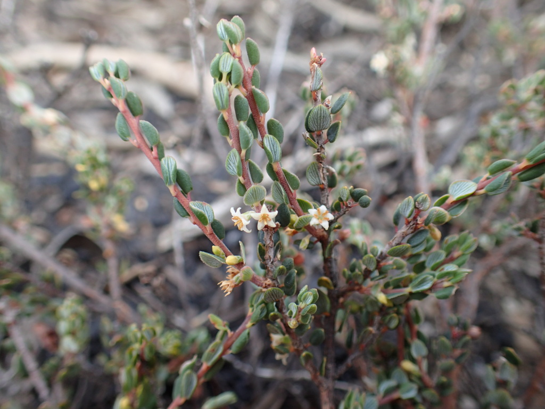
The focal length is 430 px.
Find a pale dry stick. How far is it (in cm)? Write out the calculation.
Location: (26, 357)
Edges: (6, 311), (46, 401)
Apparent size = √((46 − 6)² + (401 − 311)²) = 98 px
Physical size ≈ 3.6 cm
Distance from the camera = focal length × physical size / apparent size = 430 × 3.6 / 98 = 15.8 cm
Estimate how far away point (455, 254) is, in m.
0.12
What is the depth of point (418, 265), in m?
0.12
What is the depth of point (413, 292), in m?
0.12
